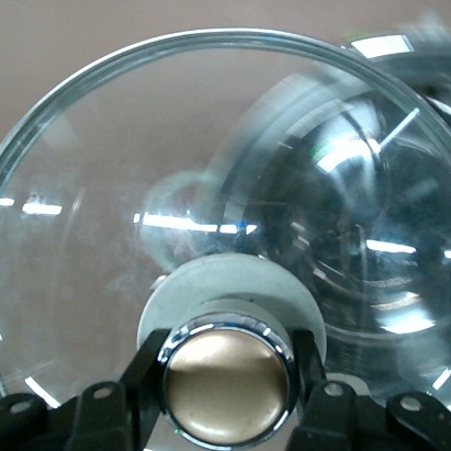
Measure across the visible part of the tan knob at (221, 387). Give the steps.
Physical span ≈ 3.7 cm
Edge pixels: (165, 387), (288, 387)
Span in pixels = 288 − 165 = 123 px
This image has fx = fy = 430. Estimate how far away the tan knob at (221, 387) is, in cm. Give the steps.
Distance from the camera = focal length × physical span / span in pixels = 430 × 3.7 / 123 = 12.9 cm
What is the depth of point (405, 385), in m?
0.196
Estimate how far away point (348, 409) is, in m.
0.107
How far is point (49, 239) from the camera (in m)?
0.207
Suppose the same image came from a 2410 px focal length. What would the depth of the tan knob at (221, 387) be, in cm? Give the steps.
Distance from the camera = focal length × physical span / span in pixels = 2410 × 3.7 / 123 = 72.5 cm
